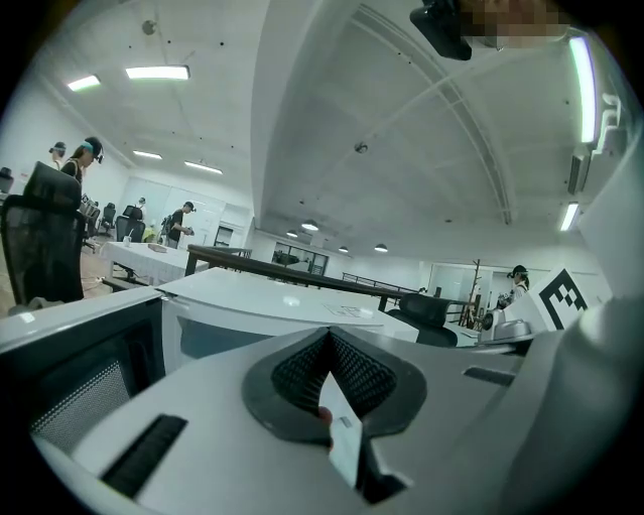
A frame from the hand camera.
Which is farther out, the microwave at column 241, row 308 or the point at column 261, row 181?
the point at column 261, row 181
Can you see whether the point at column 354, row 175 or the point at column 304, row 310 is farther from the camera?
the point at column 354, row 175
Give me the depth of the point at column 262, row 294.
26.5 cm
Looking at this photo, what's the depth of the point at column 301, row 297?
32.7 cm
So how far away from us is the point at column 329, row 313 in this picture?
25.5 cm
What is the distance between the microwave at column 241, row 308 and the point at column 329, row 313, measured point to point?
14.3 cm
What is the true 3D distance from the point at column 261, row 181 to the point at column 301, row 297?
241.6 cm
